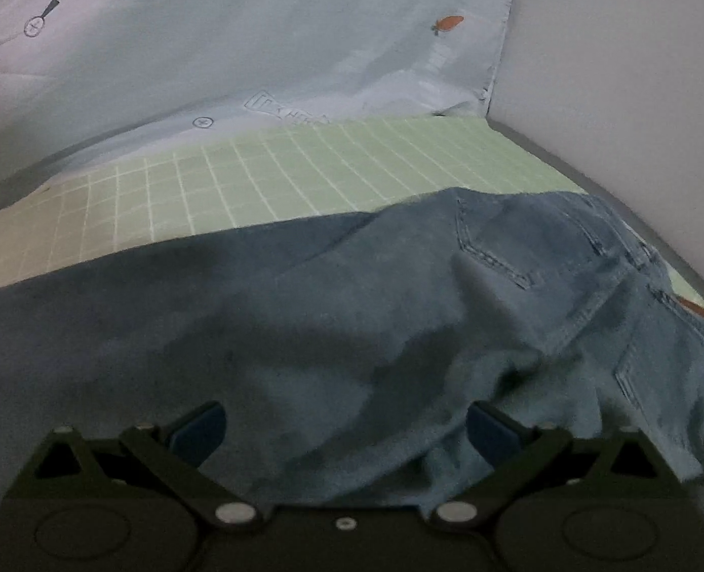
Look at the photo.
[request] Now find how far the wall located at 620,86 is from the surface at 69,347. Give it in centimeters.
[reply] 69.6 centimeters.
[request] Now find how far the surface at 275,369 is from the green checked bed sheet located at 291,173. Give it in centimeters.
[reply] 23.4 centimeters.
[request] Now find how far the surface at 277,454 is from the surface at 233,401. Give it in centimeters.
[reply] 3.8 centimeters.
